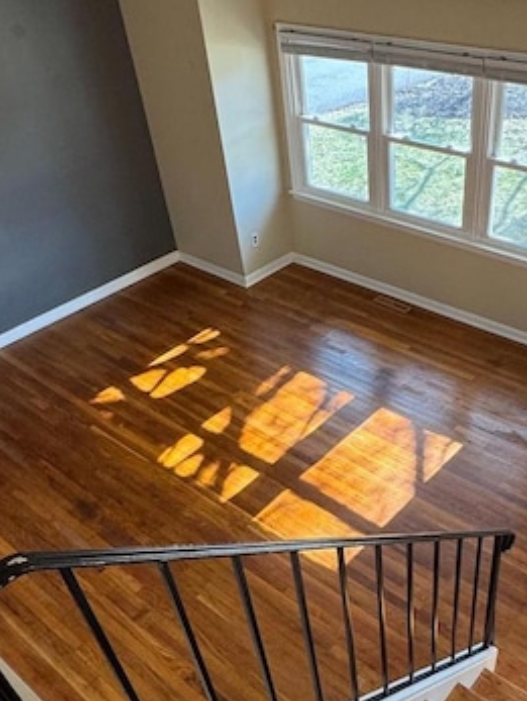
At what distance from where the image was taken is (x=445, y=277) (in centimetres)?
452

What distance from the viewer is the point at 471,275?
14.3 feet

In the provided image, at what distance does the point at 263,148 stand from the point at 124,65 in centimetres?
102

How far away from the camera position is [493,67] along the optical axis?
3.72m

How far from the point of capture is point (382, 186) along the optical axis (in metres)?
4.67

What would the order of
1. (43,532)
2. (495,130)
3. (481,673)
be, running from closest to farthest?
(481,673) < (43,532) < (495,130)

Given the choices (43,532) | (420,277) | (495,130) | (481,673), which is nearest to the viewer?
(481,673)

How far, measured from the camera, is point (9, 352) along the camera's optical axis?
4720mm

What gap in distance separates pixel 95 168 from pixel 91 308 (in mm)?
926

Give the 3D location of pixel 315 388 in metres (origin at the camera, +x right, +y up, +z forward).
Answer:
(0.35, -0.27, 4.06)

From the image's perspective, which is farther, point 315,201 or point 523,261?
point 315,201

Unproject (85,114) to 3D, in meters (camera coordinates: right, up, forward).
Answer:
(-1.08, 1.45, 4.90)

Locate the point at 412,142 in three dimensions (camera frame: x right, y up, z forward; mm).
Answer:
(982, 1255, 4402)

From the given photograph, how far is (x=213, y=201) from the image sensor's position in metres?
5.09

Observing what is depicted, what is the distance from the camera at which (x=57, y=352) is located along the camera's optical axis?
4.67 m

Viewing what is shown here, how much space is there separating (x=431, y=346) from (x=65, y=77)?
283 centimetres

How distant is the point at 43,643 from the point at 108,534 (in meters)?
0.63

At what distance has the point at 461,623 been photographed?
8.62 feet

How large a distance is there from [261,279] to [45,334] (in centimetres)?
157

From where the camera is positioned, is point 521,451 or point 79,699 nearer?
point 79,699

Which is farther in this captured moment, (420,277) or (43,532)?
(420,277)

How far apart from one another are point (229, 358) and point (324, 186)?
5.13ft

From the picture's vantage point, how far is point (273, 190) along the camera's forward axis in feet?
17.1
